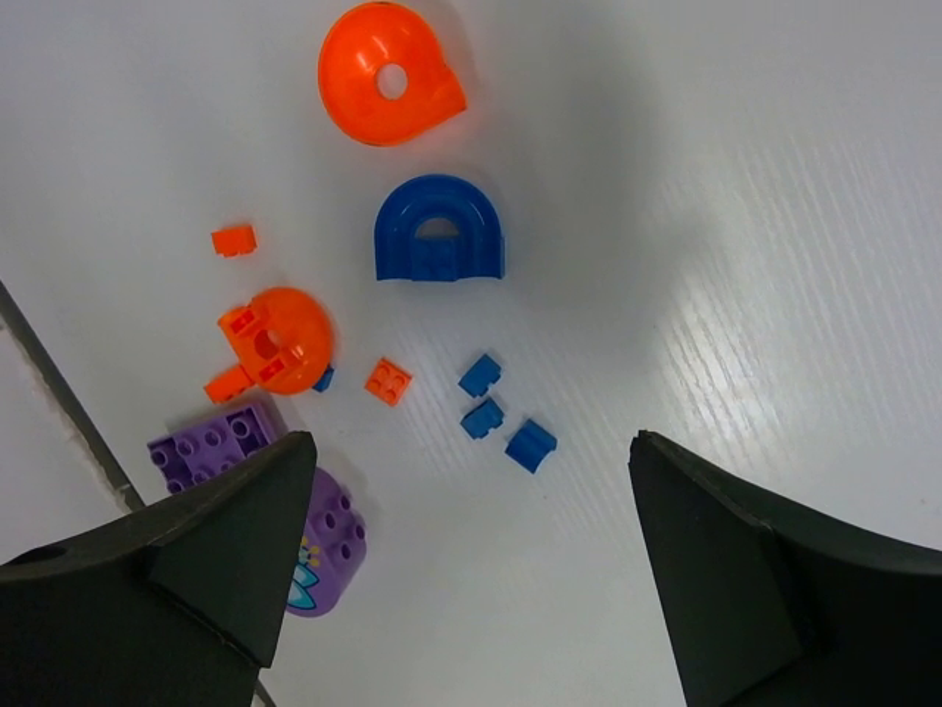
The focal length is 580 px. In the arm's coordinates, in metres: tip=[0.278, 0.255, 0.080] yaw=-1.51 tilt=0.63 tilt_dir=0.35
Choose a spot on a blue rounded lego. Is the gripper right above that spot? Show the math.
Blue rounded lego: pixel (468, 254)
Spot straight below the gripper: (520, 355)
Gap right in the image ≈ -0.018 m
Gap up in the image ≈ 0.042 m
Image right, in the arm's axes = (cos(yaw), sin(yaw)) = (cos(-1.51), sin(-1.51)) = (0.061, -0.998)
Image up, in the arm's axes = (-sin(yaw), cos(yaw)) = (0.998, 0.061)
Move = gap right * image right + gap up * image up = -0.018 * (0.061, -0.998) + 0.042 * (0.998, 0.061) = (0.041, 0.021) m
Target = tip + move = (0.278, 0.255) + (0.041, 0.021) = (0.319, 0.276) m
Distance to move = sqrt(0.041^2 + 0.021^2) = 0.046 m
Lined up (within 0.02 m)? 0.046 >= 0.02, so no
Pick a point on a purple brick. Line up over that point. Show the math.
Purple brick: pixel (331, 553)
Spot straight below the gripper: (520, 355)
Gap right in the image ≈ -0.078 m
Gap up in the image ≈ -0.086 m
Image right, in the arm's axes = (cos(yaw), sin(yaw)) = (cos(-1.51), sin(-1.51)) = (0.061, -0.998)
Image up, in the arm's axes = (-sin(yaw), cos(yaw)) = (0.998, 0.061)
Move = gap right * image right + gap up * image up = -0.078 * (0.061, -0.998) + (-0.086) * (0.998, 0.061) = (-0.091, 0.073) m
Target = tip + move = (0.278, 0.255) + (-0.091, 0.073) = (0.187, 0.328) m
Distance to move = sqrt((-0.091)^2 + 0.073^2) = 0.117 m
Lined up before moving (within 0.02 m)? 0.117 >= 0.02, so no
